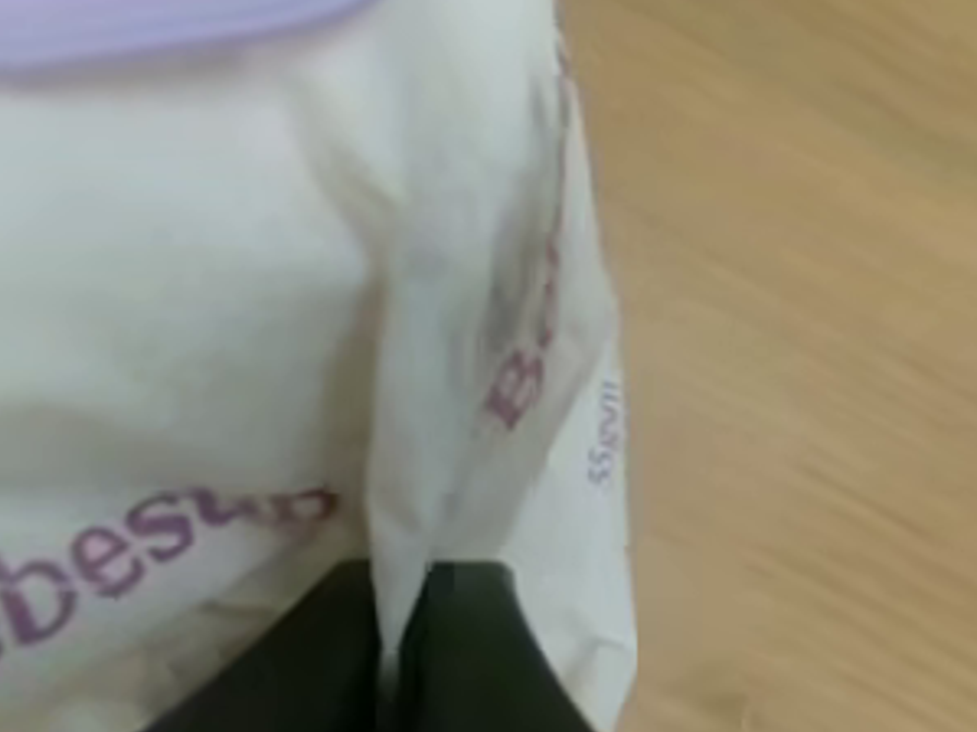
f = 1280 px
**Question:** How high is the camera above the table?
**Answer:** about 0.154 m

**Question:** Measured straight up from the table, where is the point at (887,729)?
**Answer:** about 0.000 m

